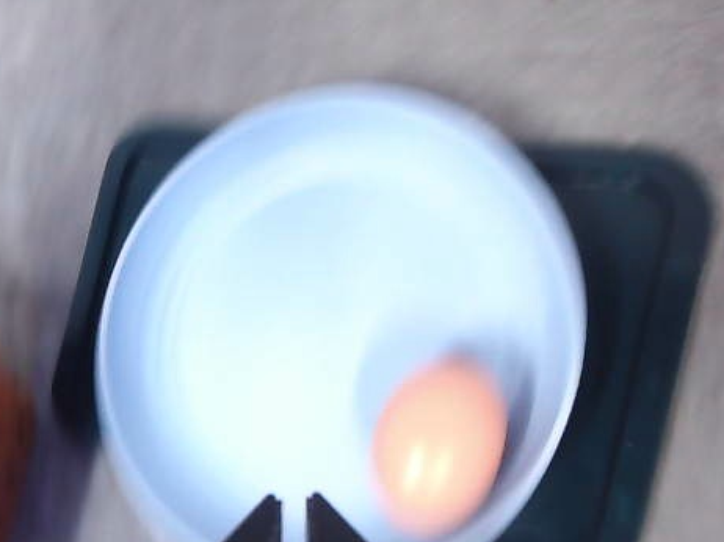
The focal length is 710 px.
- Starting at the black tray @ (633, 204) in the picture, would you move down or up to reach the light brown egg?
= down
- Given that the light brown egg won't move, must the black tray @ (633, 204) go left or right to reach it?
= left
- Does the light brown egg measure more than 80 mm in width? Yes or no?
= No
